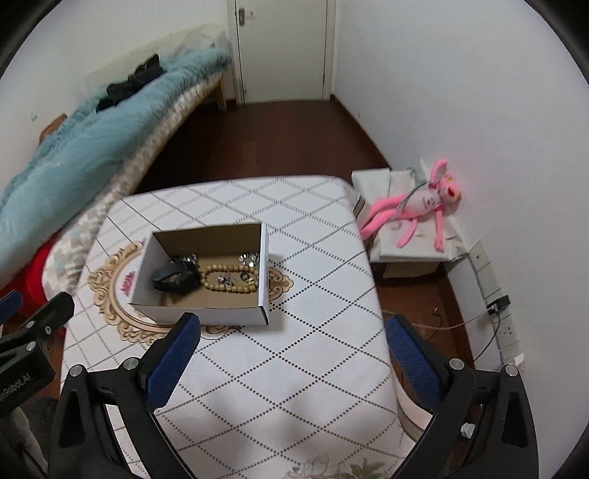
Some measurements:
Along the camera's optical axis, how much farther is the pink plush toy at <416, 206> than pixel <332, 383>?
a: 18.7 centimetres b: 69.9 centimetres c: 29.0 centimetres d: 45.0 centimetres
d
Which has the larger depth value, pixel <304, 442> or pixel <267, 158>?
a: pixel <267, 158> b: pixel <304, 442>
a
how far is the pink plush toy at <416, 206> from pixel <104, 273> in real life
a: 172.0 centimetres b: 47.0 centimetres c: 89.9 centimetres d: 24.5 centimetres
c
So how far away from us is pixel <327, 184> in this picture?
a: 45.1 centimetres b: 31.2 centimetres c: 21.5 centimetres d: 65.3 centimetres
a
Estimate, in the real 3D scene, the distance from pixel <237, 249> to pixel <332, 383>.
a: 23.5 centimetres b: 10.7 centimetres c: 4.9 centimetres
a
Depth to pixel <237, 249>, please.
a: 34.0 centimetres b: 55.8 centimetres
a
